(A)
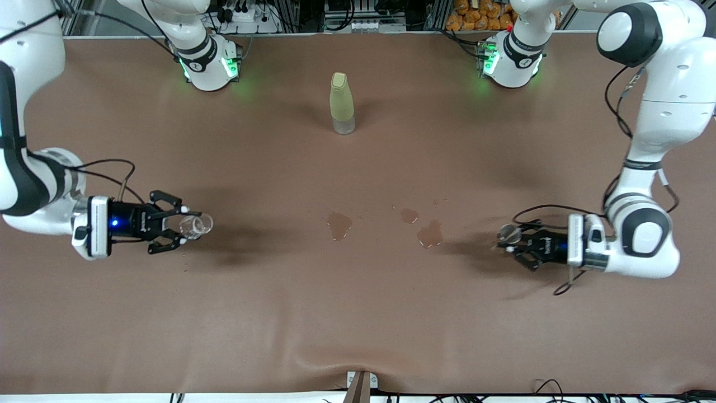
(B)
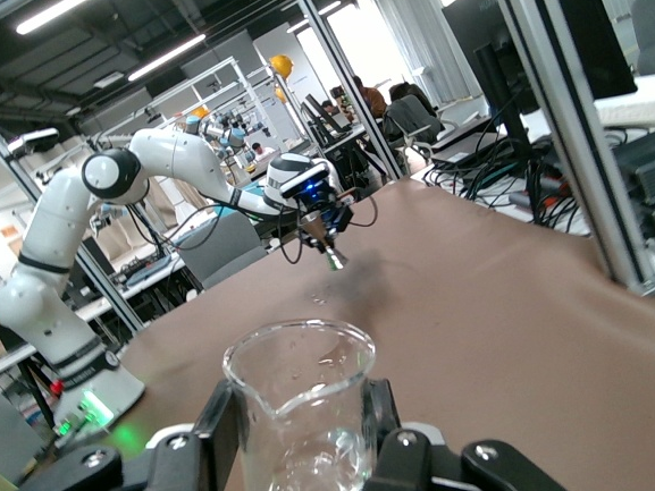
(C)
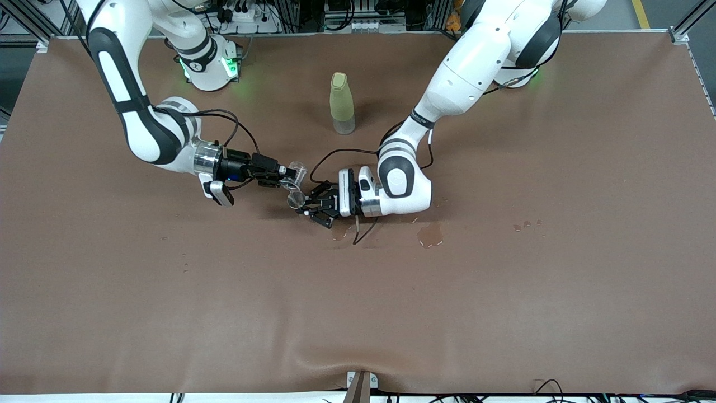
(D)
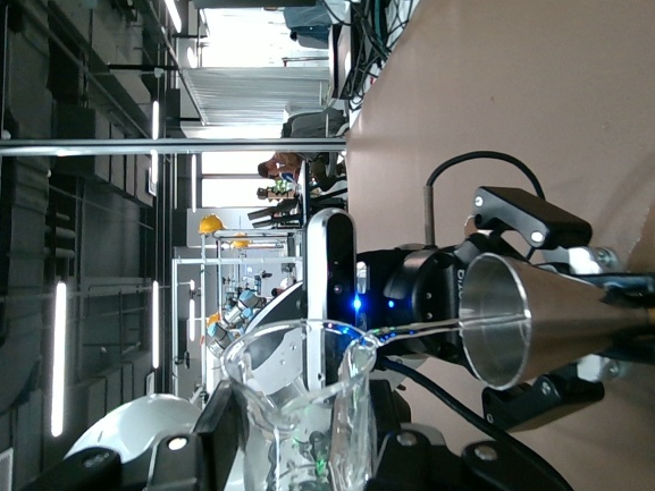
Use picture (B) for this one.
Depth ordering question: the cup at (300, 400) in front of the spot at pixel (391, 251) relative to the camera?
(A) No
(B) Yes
B
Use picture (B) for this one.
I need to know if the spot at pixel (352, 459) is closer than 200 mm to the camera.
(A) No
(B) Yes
B
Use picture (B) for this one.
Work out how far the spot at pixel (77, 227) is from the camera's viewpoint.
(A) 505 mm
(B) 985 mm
B
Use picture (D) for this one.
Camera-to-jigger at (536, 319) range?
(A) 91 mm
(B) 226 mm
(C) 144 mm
C
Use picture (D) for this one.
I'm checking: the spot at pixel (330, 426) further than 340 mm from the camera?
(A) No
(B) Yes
A
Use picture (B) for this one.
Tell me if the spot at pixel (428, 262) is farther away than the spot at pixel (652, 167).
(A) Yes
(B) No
A
